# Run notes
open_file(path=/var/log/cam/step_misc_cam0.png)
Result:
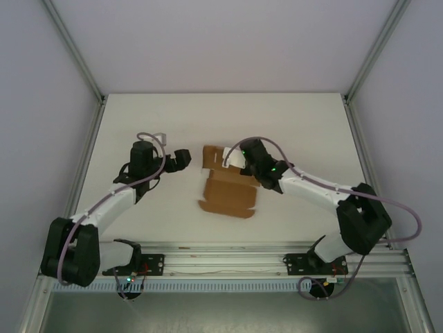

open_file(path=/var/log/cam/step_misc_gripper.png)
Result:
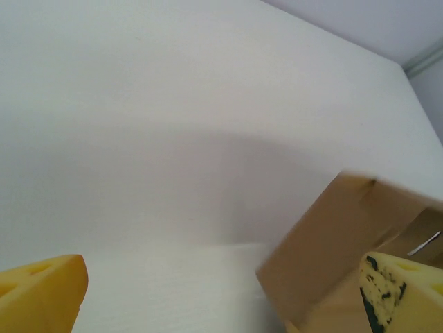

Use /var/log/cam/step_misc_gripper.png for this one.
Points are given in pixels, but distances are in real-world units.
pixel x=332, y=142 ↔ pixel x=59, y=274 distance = 15.6 in
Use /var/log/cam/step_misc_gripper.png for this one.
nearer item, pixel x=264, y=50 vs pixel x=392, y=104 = pixel x=264, y=50
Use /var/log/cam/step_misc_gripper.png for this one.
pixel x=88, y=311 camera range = 7.0 in
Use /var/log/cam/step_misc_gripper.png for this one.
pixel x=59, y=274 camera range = 3.1 in
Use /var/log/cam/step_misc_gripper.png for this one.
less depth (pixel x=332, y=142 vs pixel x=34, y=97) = pixel x=34, y=97
